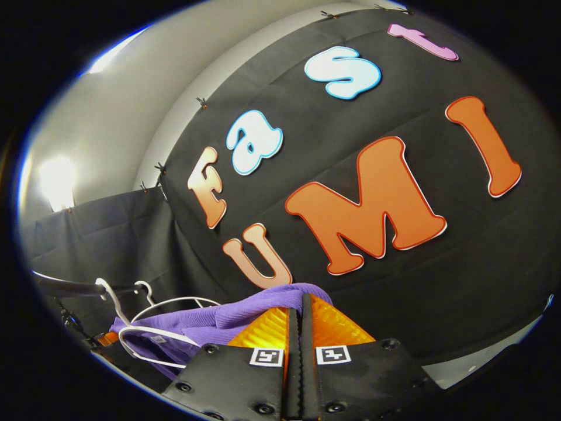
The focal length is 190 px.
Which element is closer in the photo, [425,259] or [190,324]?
[190,324]

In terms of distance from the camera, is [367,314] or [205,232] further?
[205,232]

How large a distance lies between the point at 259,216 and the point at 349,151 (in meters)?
0.38

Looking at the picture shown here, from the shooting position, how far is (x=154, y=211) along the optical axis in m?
0.97

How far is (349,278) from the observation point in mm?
508

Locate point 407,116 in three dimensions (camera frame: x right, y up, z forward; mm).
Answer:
(306, 271, 327)

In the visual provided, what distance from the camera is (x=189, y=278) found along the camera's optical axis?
941mm

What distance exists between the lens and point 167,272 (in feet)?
2.89

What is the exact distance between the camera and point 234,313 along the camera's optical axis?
0.13m

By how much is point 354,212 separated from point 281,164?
0.28m

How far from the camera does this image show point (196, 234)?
0.94 m

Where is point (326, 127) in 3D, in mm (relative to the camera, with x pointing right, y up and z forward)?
(124, 266, 468)

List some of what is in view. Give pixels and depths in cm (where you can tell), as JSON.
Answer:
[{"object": "purple garment", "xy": [224, 320], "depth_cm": 13.1}, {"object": "hanger", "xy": [145, 342]}, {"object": "rail", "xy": [66, 287]}]

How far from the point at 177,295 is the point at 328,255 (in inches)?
35.17

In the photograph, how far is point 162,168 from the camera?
1.02 meters

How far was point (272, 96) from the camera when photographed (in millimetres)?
557

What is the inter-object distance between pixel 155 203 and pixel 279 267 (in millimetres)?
902

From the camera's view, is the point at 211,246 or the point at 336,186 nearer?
the point at 336,186
